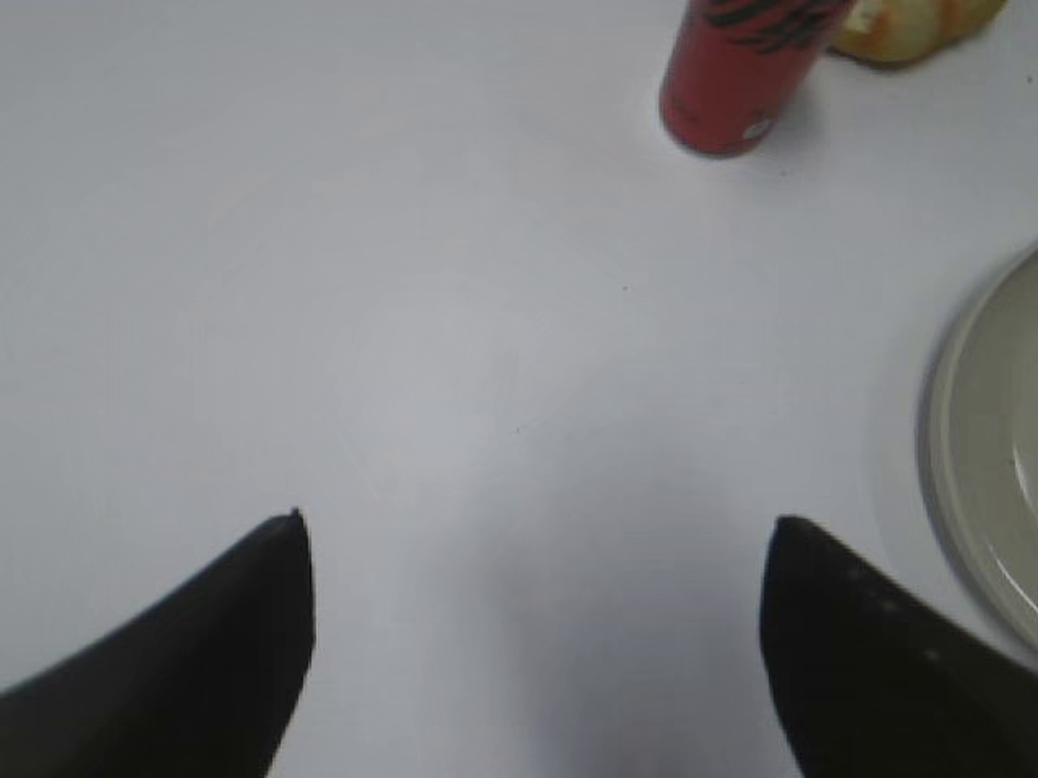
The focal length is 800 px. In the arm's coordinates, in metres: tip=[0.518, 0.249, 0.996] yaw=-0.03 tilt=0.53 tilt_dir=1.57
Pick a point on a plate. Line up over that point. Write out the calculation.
Plate: pixel (982, 417)
Where the gripper would land: (532, 518)
Offset right in the picture ≈ 0.186 m
Offset up in the picture ≈ 0.045 m
Picture right, in the arm's axes = (cos(yaw), sin(yaw)) = (cos(-0.03), sin(-0.03)) = (1.000, -0.030)
Picture up, in the arm's axes = (-sin(yaw), cos(yaw)) = (0.030, 1.000)
Move = offset right × picture right + offset up × picture up = 0.186 × (1.000, -0.030) + 0.045 × (0.030, 1.000) = (0.187, 0.039) m
New position = tip + move = (0.518, 0.249) + (0.187, 0.039) = (0.705, 0.288) m
Distance to move = √(0.187² + 0.039²) = 0.191 m
Lined up before the move (within 0.02 m)? 0.191 ≥ 0.02, so no
